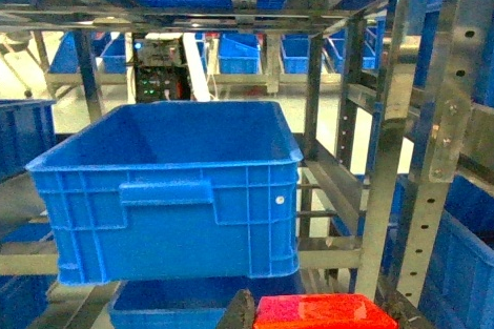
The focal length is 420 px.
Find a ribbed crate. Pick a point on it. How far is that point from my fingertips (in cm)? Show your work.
Where the fingertips would meet: pixel (317, 305), depth ≈ 10.1 cm
Ribbed crate: pixel (175, 194), depth ≈ 48.7 cm
Ahead = object depth - fingertip depth = 48.7 - 10.1 = 38.6 cm
Right of the fingertips ≈ -12.9 cm
Down from the fingertips ≈ -4.0 cm
Straight-line distance = √(ahead² + right² + down²) = √(38.6² + (-12.9)² + (-4.0)²) = 40.9 cm
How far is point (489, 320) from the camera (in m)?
0.699
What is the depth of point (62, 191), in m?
0.490
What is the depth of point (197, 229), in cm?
52.3
